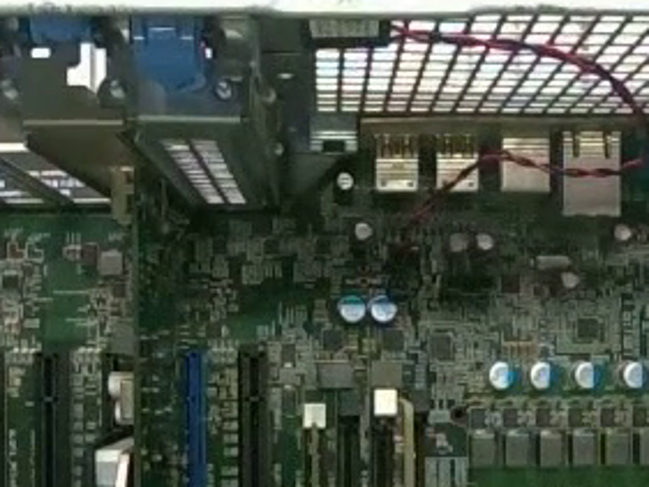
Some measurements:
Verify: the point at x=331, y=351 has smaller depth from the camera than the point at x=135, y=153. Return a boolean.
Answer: False
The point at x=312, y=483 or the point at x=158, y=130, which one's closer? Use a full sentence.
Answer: Checking the point at x=158, y=130 against the point at x=312, y=483, the one with less depth is the point at x=158, y=130.
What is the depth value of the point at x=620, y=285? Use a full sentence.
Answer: From the viewpoint of this photo, the point at x=620, y=285 is 28.5 centimeters away.
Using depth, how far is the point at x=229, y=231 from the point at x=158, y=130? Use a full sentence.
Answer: The distance from the point at x=229, y=231 to the point at x=158, y=130 is 10.4 centimeters.
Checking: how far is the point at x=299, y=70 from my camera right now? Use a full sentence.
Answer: The depth of the point at x=299, y=70 is 21.6 centimeters.
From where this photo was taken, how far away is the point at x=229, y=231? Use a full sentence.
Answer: Looking through the camera, the point at x=229, y=231 is about 28.7 centimeters away.
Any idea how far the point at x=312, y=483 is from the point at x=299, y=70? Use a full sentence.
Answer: The distance of the point at x=312, y=483 from the point at x=299, y=70 is about 12.3 centimeters.
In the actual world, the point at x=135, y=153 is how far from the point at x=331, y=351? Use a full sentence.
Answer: In the real scene, the point at x=135, y=153 and the point at x=331, y=351 are separated by 10.4 centimeters, point to point.
